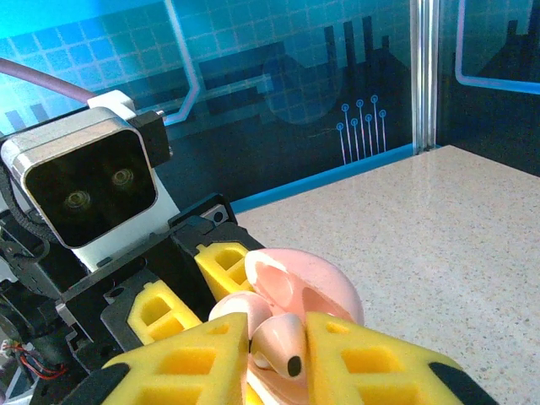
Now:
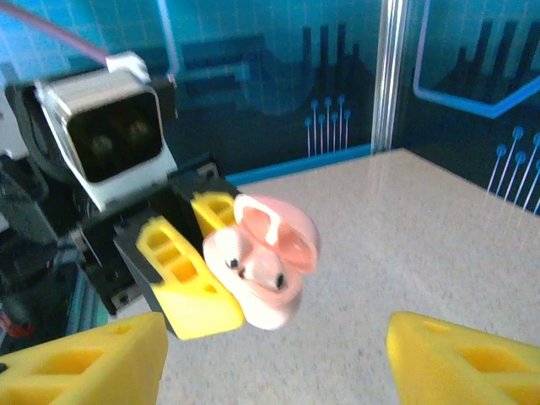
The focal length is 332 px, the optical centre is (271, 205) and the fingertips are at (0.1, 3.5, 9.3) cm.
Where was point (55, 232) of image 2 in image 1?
[59, 290]
